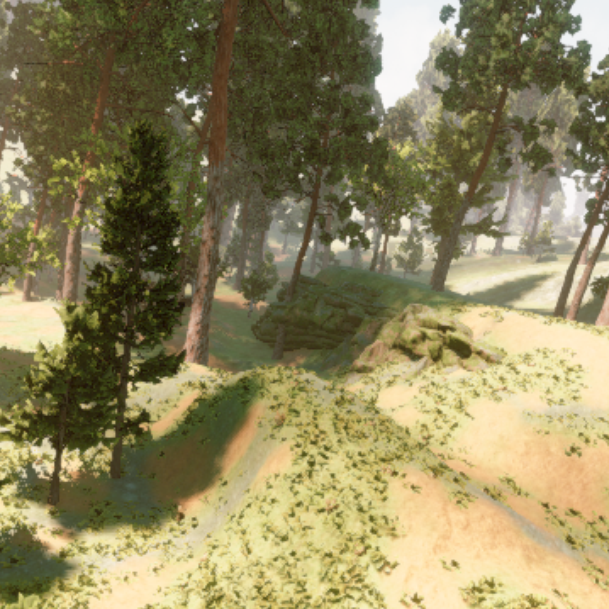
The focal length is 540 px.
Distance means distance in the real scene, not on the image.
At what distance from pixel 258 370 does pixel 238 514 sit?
8675 mm

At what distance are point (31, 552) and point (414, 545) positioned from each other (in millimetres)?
14036

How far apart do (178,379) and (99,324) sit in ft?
40.7

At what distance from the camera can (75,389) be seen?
23220 mm

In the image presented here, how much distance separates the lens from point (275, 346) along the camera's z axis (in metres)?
46.9

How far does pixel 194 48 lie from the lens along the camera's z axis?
42073 millimetres

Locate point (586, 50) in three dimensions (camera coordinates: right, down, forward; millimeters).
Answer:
(19539, -17639, 38942)

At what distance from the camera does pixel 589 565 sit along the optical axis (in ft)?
63.6

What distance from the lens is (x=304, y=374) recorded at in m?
27.7

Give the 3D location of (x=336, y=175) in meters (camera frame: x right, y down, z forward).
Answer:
(2.17, -8.92, 38.29)

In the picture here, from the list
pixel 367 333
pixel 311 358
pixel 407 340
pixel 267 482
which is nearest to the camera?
pixel 267 482

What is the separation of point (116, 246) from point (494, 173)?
41.9m

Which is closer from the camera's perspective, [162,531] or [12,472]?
[162,531]

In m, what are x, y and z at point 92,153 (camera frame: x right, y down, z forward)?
(-17.51, -12.30, 44.48)

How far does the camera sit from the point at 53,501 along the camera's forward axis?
74.7 ft

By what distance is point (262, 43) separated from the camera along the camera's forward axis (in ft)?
144

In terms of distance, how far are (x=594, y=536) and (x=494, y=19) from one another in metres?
33.5

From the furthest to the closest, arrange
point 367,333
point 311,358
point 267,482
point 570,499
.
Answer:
point 311,358, point 367,333, point 570,499, point 267,482

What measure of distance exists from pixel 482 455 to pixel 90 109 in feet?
134

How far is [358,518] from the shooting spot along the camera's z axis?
1890 cm

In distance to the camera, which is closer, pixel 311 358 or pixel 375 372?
pixel 375 372

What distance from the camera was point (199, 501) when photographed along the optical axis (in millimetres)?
24187

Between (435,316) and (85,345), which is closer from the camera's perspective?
(85,345)
